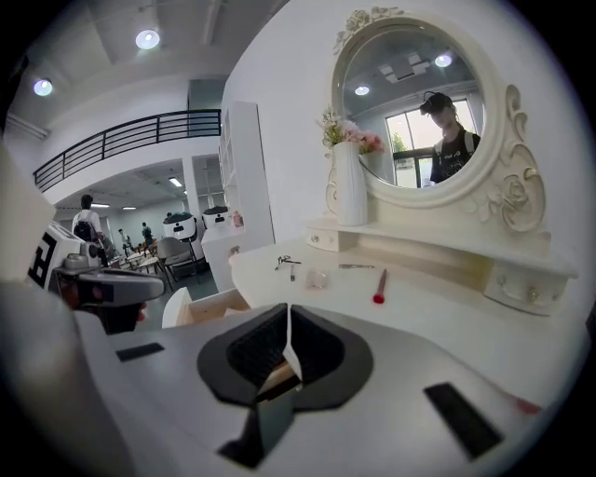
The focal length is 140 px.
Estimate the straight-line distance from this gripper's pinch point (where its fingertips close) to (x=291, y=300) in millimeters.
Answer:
164

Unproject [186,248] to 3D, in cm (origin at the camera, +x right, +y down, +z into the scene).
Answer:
(-148.7, 13.2, 172.0)

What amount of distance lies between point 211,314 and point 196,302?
2.43 inches

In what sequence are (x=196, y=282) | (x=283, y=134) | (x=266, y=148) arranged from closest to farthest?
1. (x=283, y=134)
2. (x=266, y=148)
3. (x=196, y=282)

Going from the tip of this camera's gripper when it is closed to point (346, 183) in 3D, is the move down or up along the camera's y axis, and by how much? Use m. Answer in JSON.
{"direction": "up", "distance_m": 0.207}

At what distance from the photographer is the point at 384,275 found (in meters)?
0.272

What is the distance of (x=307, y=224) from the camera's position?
1.731ft

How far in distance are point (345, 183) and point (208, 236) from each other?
1.273 meters

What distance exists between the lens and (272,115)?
80.1 centimetres

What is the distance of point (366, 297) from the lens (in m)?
0.225

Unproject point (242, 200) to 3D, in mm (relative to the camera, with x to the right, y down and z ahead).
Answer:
(-393, -303, 1066)

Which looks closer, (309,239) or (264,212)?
(309,239)

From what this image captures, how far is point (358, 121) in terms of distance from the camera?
37.1 cm

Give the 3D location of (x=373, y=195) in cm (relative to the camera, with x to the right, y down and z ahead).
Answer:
(24.5, -13.1, 37.8)

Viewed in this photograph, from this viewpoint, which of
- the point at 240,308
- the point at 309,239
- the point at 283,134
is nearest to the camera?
the point at 240,308

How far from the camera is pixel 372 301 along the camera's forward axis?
0.696 ft

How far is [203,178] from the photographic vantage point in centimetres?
316.1

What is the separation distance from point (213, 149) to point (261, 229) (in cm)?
288.4

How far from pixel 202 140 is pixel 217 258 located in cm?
313.5

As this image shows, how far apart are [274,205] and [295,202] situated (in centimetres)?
33.4

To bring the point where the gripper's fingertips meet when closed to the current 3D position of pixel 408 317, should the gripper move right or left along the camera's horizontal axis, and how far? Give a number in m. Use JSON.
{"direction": "right", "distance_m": 0.181}

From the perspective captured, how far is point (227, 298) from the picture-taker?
0.404 meters

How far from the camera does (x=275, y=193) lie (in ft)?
3.433

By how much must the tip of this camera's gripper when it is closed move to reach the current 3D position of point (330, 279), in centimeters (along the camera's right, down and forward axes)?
(9.1, 3.9, 19.5)

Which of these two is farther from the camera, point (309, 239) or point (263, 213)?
point (263, 213)

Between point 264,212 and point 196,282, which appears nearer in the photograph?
point 264,212

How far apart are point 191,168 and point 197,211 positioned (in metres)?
0.971
